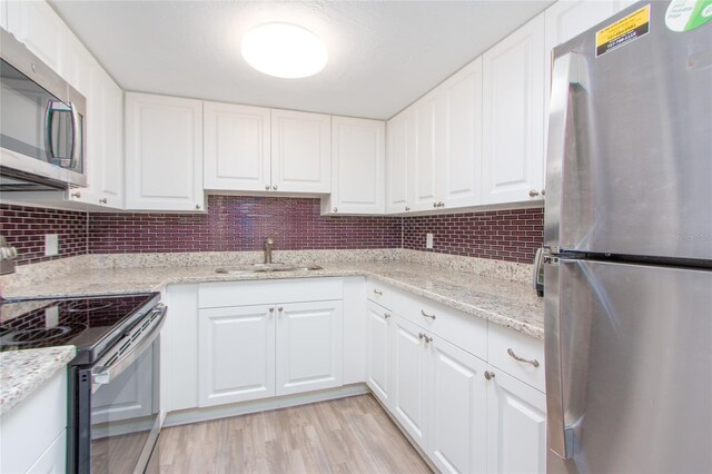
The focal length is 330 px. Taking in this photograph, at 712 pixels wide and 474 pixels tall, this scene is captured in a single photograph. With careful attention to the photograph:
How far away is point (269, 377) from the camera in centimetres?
216

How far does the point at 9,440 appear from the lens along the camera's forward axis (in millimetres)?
644

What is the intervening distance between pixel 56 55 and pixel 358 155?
6.04 feet

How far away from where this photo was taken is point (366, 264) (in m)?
2.81

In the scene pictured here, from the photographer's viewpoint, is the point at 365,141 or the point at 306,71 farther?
the point at 365,141

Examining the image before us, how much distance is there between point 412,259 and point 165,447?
2.13 meters

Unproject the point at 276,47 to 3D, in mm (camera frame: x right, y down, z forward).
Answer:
(-359, -856, 1499)

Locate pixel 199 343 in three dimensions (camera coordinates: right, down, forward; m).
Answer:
(-0.96, 0.65, 2.04)

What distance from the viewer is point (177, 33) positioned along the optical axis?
154 centimetres

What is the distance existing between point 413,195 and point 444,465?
1577 mm

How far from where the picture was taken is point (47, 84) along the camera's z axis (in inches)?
41.4

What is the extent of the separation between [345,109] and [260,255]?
1324mm

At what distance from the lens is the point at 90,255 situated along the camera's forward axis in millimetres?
2289

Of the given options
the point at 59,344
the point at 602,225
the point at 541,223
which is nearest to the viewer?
the point at 602,225

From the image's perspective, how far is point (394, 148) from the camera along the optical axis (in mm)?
2639

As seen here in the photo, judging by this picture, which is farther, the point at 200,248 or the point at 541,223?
the point at 200,248

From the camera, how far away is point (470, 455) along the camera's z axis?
131 cm

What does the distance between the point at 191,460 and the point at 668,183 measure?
218cm

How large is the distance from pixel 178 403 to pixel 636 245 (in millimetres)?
2336

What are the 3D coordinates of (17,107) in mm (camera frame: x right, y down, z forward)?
(-948, -363, 930)

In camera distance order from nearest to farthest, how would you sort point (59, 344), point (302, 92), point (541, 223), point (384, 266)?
point (59, 344) → point (541, 223) → point (302, 92) → point (384, 266)

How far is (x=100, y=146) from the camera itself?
5.96ft

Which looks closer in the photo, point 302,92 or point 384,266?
point 302,92
